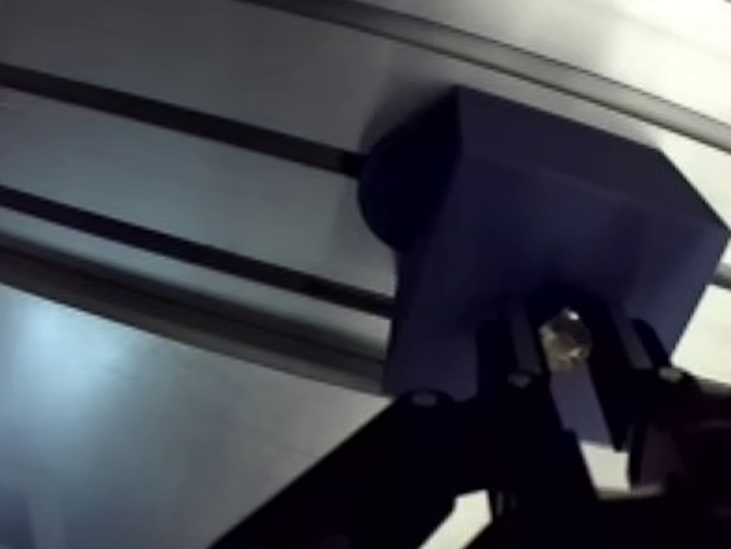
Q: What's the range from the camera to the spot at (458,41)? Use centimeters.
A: 22.2 centimeters, roughly.
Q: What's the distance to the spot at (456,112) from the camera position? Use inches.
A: Depth: 7.8 inches.
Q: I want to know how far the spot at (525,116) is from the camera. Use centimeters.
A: Its depth is about 20.9 centimeters.
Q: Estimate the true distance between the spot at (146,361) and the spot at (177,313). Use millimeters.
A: Around 24 millimeters, point to point.
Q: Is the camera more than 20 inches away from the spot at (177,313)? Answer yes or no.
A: No.
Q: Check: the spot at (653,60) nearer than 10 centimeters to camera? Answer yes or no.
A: No.
